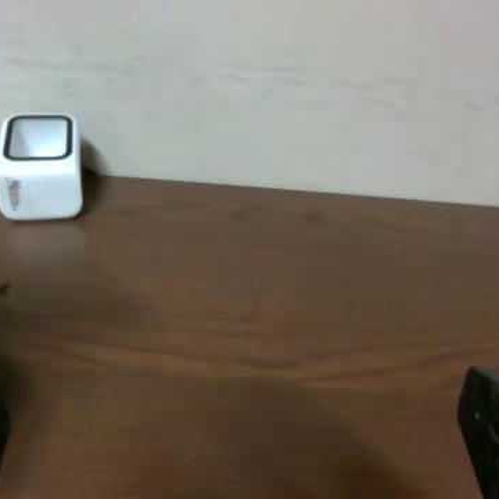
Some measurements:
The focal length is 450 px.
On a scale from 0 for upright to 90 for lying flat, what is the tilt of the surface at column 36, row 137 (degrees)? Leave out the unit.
61

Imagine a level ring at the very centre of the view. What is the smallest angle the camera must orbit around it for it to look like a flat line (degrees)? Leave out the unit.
31

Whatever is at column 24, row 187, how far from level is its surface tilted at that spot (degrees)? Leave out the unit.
88

